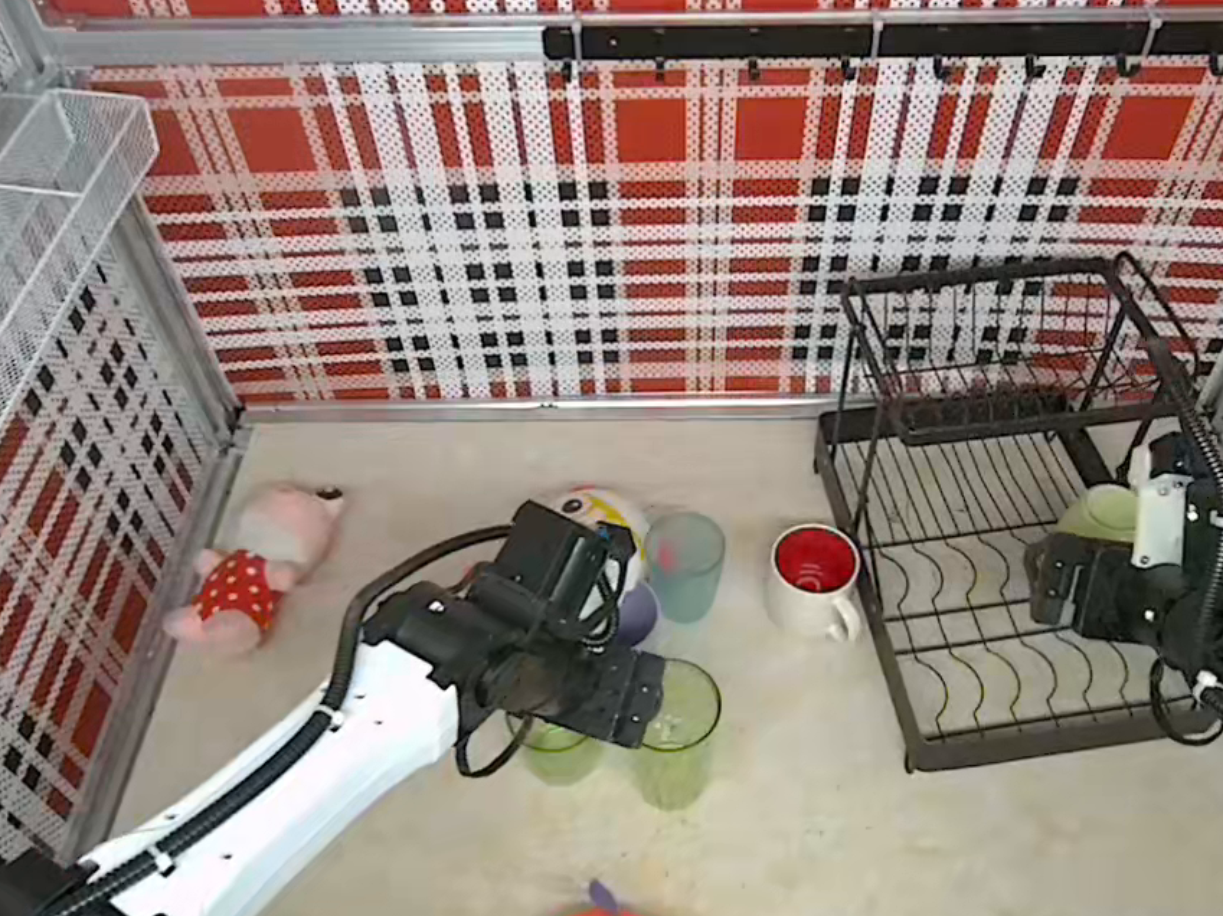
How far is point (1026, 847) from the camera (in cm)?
90.6
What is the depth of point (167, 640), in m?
1.03
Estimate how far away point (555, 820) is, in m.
0.91
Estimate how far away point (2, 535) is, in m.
0.88
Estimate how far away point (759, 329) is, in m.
1.24
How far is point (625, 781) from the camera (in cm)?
93.8
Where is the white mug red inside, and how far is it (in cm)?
(813, 568), 106.4 cm
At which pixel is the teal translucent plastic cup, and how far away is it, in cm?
(684, 555), 103.4 cm
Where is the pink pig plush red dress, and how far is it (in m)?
(242, 584), 1.005 m
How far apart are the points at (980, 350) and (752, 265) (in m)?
0.30
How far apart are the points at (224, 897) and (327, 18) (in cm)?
76.2
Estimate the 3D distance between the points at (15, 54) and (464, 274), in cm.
43.7
